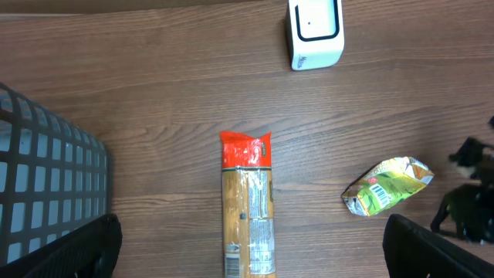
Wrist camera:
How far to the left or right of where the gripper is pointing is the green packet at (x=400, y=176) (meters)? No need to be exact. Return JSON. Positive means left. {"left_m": -0.25}
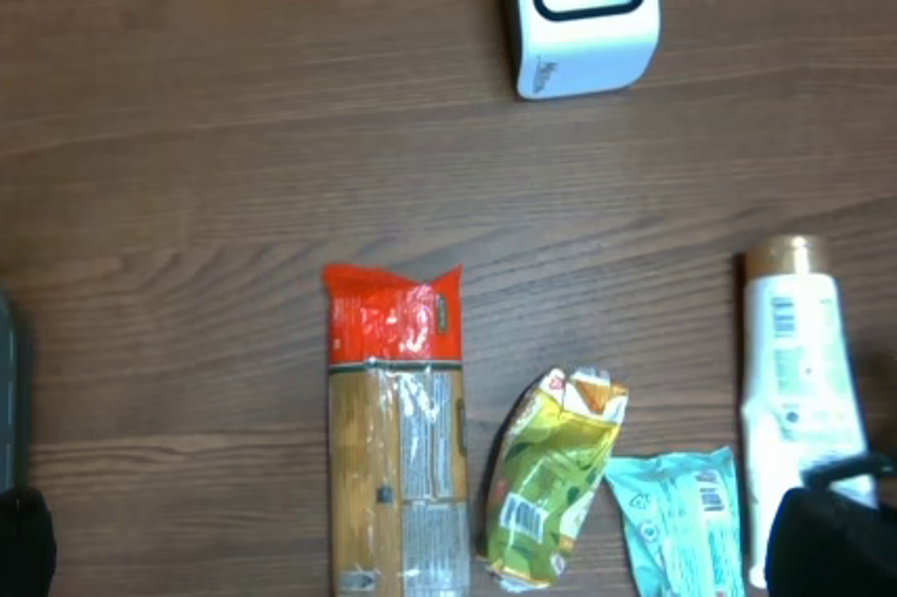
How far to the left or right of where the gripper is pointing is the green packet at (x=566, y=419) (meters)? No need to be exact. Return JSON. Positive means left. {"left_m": -0.10}
